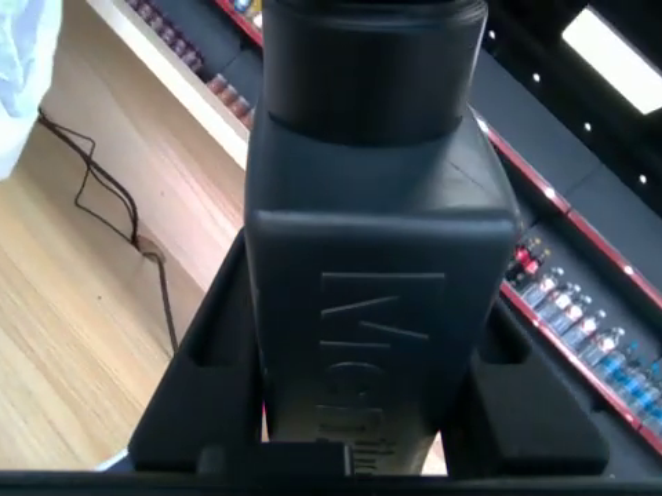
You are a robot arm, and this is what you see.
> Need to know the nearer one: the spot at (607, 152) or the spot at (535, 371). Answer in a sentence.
Of the spot at (535, 371) and the spot at (607, 152), the one nearer the lens is the spot at (535, 371).
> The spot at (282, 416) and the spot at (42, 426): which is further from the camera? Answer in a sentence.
Depth comparison of the spot at (282, 416) and the spot at (42, 426): the farther is the spot at (42, 426).
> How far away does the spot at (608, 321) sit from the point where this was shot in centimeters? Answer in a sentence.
In this image, the depth of the spot at (608, 321) is roughly 190cm.
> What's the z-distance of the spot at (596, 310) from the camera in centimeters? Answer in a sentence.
The spot at (596, 310) has a depth from the camera of 190cm.
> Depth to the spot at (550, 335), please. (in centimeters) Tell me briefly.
The spot at (550, 335) sits 176cm from the camera.
